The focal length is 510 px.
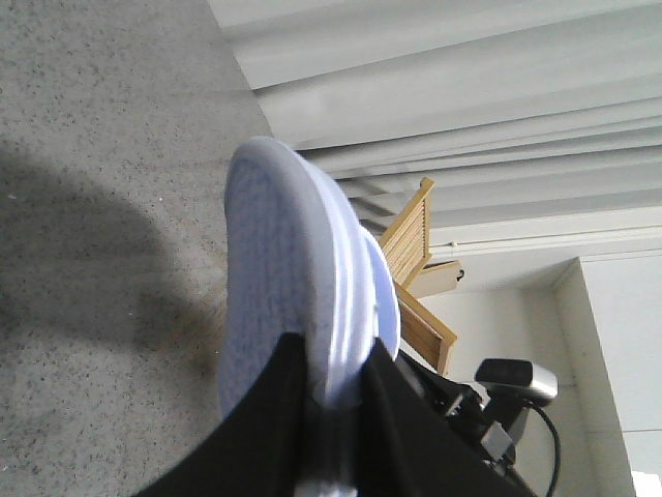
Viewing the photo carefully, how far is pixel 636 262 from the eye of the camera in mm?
1453

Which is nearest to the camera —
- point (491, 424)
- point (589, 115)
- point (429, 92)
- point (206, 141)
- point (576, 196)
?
point (491, 424)

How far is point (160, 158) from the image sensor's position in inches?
17.42

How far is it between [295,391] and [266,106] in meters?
0.770

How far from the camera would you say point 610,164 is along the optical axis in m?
1.048

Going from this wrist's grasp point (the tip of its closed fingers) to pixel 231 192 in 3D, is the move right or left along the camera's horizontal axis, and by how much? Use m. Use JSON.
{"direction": "left", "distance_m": 0.033}

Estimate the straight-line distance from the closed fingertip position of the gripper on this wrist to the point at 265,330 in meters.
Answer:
0.029

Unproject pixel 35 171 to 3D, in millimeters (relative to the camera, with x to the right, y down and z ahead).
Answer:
(-166, -32, 289)

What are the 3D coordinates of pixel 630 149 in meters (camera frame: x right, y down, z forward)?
(0.584, -0.153, 1.007)

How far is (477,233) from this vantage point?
1.322m

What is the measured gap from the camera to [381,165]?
1.030 meters

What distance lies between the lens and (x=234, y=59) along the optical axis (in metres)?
0.685

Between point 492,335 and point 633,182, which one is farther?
point 492,335

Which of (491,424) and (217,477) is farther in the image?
(491,424)

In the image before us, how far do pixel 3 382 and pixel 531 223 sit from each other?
1.217 meters

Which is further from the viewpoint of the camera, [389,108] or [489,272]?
[489,272]

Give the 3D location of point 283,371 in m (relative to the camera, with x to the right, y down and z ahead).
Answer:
(-0.009, 0.026, 0.093)

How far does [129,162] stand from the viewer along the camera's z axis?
1.284ft

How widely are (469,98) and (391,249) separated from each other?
331mm

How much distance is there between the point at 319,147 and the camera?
0.954 m

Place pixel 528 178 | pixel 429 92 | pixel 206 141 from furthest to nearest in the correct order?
pixel 528 178, pixel 429 92, pixel 206 141

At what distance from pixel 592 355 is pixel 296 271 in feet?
5.260

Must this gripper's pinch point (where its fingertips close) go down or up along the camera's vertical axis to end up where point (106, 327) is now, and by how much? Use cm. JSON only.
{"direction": "down", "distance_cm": 3.3}

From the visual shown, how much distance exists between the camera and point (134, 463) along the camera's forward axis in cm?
36.1

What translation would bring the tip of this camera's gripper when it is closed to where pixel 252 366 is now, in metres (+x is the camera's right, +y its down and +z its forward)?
(-0.023, 0.007, 0.033)

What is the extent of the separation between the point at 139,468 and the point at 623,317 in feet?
4.644

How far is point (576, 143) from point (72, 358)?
3.090ft
